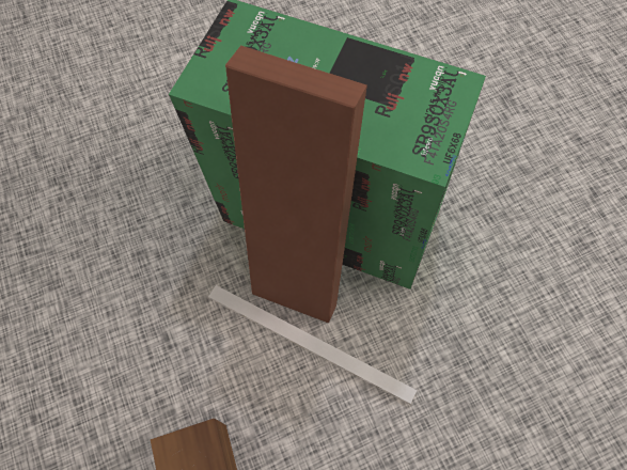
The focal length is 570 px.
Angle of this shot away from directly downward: 25 degrees
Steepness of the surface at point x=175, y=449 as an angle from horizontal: 0 degrees
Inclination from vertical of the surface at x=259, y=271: 12 degrees
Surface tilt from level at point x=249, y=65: 11 degrees
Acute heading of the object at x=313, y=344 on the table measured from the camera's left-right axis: 29 degrees
